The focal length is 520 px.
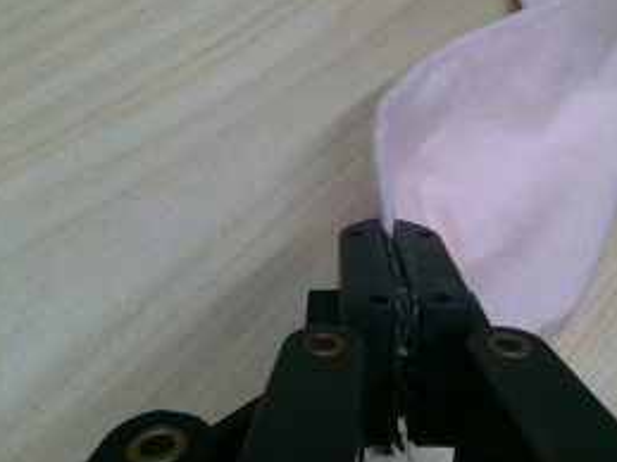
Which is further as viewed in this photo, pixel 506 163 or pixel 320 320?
pixel 506 163

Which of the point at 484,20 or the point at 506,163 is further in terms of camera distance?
the point at 484,20

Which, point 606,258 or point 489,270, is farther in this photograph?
point 606,258

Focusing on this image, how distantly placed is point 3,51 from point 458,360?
0.430 ft

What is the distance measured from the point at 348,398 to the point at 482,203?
71 millimetres

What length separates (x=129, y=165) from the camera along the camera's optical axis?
0.13m

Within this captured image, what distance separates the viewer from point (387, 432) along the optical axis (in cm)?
7.6

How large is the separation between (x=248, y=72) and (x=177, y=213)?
4.5 cm

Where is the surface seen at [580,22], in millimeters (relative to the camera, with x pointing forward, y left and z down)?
(124, -67, -52)

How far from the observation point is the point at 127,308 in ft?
0.37

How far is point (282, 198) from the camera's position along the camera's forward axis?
0.13m

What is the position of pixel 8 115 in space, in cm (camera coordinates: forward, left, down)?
(12.6, 7.1, -2.7)

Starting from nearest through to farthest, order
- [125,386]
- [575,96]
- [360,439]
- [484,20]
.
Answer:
[360,439] → [125,386] → [575,96] → [484,20]

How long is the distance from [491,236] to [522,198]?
0.01 metres

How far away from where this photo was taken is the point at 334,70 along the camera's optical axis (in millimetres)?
146

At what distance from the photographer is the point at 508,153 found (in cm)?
12.2

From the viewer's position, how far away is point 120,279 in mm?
115

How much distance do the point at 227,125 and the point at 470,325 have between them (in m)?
0.09

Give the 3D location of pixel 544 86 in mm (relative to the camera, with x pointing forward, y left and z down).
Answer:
(125, -59, -36)

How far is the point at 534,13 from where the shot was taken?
119 mm

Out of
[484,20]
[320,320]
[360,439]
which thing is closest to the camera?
[360,439]

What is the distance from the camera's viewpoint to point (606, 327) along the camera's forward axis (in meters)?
0.13
